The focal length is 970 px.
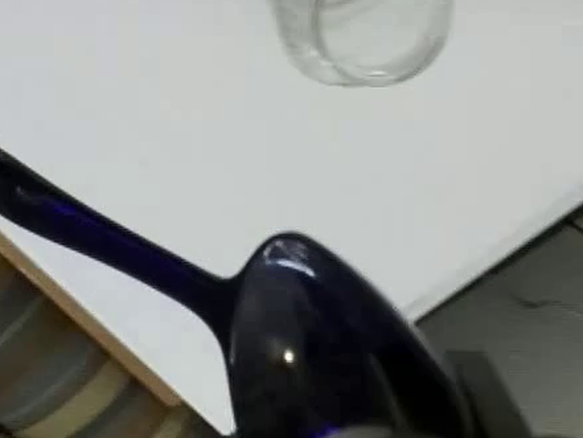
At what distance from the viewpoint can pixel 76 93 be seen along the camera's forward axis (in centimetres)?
59.3

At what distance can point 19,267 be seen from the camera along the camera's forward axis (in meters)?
0.67

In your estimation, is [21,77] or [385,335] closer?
[385,335]

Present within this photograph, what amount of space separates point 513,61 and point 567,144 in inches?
2.84

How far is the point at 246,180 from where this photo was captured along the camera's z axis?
63.1 cm

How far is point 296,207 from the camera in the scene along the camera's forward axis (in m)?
0.64

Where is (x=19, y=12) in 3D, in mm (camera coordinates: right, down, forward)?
(-158, -118, 569)

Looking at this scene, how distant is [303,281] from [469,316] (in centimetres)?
113.3

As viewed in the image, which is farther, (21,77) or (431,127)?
(431,127)

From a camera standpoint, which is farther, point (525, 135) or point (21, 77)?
point (525, 135)

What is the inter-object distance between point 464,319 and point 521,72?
702 mm

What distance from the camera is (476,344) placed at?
1.25 meters

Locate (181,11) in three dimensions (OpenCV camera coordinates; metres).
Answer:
(-0.065, -0.121, 0.581)

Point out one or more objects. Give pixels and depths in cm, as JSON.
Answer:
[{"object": "spoon", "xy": [298, 352], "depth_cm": 17.6}]

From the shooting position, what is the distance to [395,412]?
0.489 feet

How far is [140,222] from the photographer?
0.63m

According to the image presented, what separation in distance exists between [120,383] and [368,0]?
1.222ft

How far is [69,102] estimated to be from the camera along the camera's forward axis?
59.5 cm
